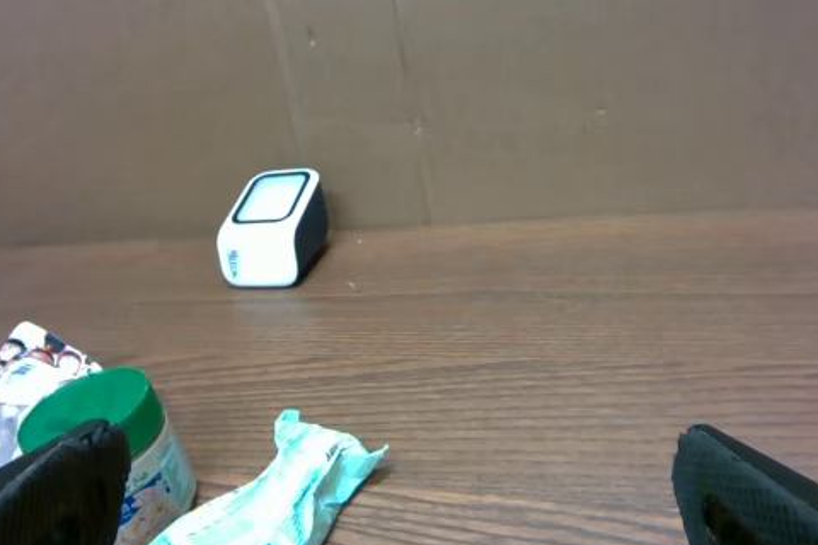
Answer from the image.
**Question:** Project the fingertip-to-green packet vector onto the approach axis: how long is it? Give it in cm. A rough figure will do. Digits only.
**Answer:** 12

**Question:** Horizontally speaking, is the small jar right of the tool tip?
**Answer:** No.

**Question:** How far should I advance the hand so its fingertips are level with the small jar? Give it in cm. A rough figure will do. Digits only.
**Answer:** 17

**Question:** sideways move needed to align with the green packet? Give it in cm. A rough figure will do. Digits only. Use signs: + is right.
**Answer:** -7

